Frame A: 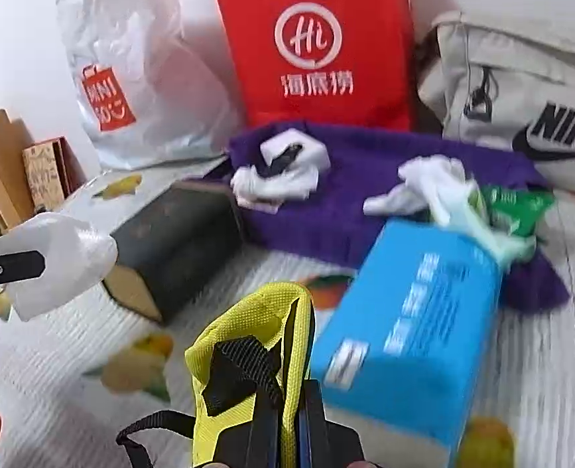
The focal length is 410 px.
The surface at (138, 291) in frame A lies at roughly 304 millimetres from the camera.
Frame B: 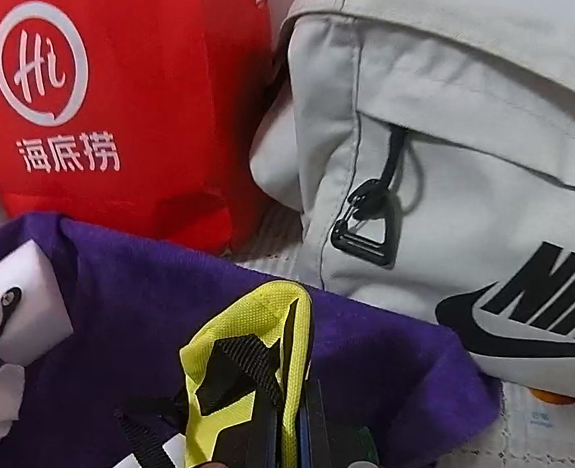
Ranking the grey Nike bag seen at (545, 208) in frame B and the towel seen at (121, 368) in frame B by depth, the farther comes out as the towel.
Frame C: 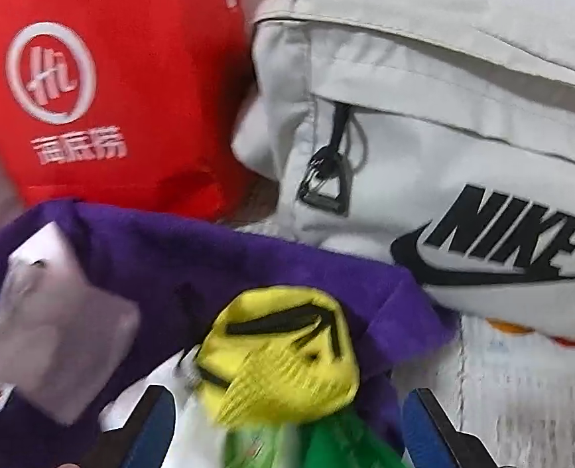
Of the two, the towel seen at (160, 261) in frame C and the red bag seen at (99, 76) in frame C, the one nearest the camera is the red bag.
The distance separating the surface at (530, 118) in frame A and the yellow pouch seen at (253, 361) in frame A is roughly 401 millimetres.
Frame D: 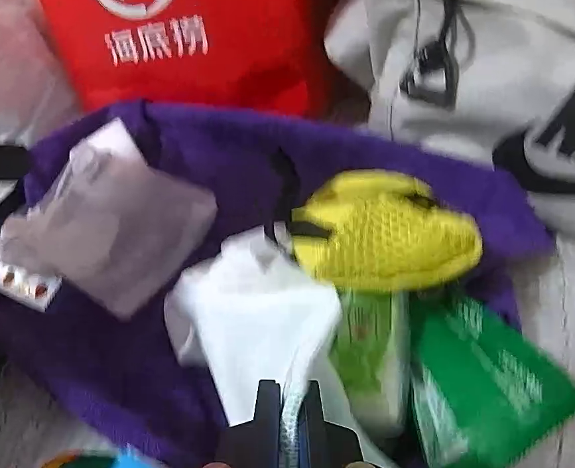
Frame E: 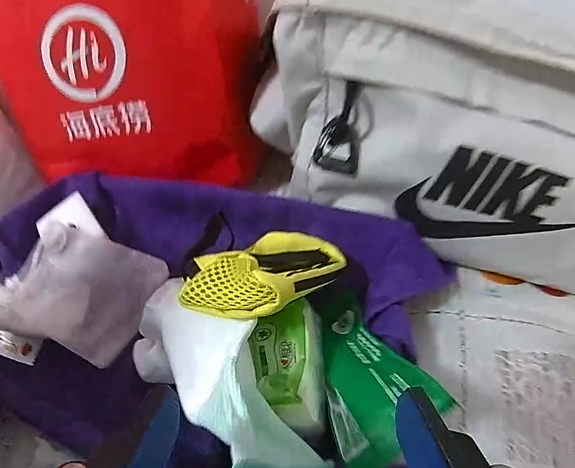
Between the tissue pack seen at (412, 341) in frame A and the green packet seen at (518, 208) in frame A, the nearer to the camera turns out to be the tissue pack.
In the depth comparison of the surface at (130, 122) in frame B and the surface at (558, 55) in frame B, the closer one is the surface at (558, 55) in frame B.
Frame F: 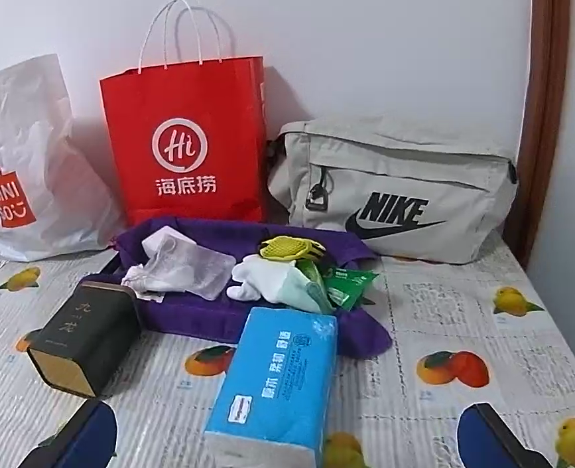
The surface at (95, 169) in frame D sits 254 millimetres from the camera.
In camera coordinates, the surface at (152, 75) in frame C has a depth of 247 millimetres.
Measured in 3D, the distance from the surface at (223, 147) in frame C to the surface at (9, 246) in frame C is 209 millimetres.
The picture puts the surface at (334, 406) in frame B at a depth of 192 millimetres.
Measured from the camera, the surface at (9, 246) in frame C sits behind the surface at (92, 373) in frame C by 76 millimetres.
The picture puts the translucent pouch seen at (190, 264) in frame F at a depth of 537 millimetres.
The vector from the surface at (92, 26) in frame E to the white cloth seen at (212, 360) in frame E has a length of 266 millimetres.
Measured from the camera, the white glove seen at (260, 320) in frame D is 126 millimetres away.
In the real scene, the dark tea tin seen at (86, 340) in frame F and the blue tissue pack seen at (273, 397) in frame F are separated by 200 millimetres, point to point.
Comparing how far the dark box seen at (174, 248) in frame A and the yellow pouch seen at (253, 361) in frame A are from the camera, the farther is the dark box.
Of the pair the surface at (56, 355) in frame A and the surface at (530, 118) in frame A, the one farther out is the surface at (530, 118) in frame A.
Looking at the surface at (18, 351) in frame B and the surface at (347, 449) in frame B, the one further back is the surface at (18, 351) in frame B.
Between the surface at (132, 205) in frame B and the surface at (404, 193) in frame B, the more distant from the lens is the surface at (132, 205) in frame B.
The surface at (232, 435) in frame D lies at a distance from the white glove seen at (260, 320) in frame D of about 44 millimetres.
